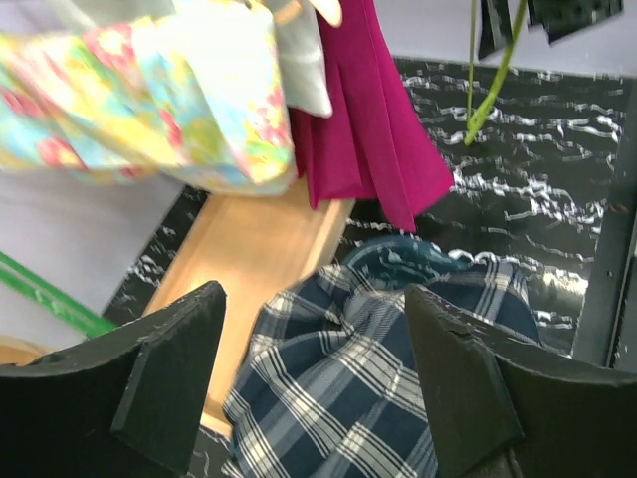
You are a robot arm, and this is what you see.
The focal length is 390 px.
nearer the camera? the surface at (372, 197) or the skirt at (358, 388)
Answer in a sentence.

The skirt at (358, 388) is closest.

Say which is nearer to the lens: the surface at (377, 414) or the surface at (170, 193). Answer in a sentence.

It's the surface at (377, 414).

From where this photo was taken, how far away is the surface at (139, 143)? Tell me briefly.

Maybe 37.0 centimetres.

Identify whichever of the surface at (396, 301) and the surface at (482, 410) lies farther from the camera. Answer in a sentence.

The surface at (396, 301) sits farther back.

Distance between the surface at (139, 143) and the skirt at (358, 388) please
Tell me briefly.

Straight line: 31.2 centimetres.

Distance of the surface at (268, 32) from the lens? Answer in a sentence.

That's 30.2 centimetres.

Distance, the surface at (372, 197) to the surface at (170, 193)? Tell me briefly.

About 40.8 centimetres apart.

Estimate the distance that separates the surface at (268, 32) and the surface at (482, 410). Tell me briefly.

Somewhere around 30.6 centimetres.

